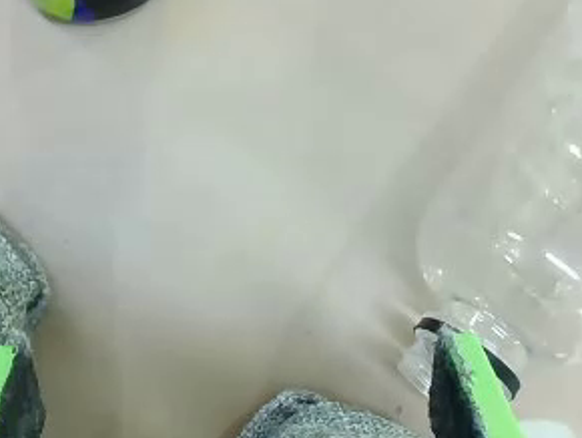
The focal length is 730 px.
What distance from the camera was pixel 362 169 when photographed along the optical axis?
0.882 ft

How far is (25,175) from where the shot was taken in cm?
23.8

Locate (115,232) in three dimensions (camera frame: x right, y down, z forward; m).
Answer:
(-0.060, 0.005, 0.245)

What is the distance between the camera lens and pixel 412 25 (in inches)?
10.93

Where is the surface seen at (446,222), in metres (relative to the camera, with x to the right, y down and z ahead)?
(0.060, 0.002, 0.275)

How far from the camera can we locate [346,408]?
25.8 cm

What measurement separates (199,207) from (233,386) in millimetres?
64

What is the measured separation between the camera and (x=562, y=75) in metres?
0.284

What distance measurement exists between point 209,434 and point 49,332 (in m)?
0.067

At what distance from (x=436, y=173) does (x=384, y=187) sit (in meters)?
0.023

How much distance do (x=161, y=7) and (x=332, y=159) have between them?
3.29 inches

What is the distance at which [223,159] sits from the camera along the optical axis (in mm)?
256

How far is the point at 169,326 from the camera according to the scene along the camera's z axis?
0.814 feet

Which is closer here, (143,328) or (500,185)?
(143,328)

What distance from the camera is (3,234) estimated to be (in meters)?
0.231

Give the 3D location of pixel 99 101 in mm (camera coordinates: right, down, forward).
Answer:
(-67, -41, 246)

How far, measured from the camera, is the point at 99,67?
246 millimetres

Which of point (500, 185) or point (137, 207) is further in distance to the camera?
point (500, 185)

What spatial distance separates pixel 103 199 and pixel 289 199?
66 millimetres

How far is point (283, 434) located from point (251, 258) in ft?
0.206
